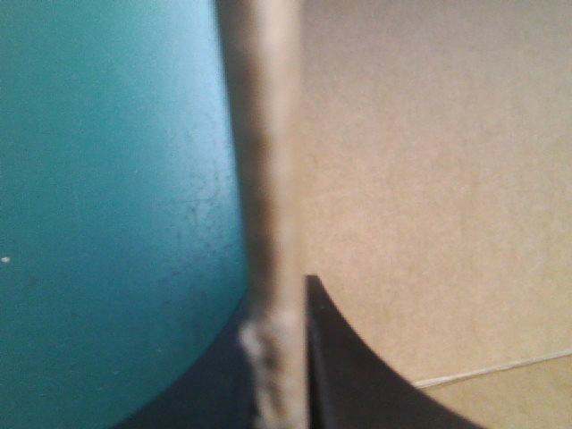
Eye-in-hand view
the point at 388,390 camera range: 0.067 m
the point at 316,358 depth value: 0.077 m
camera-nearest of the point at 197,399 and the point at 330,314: the point at 197,399
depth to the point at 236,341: 0.084 m
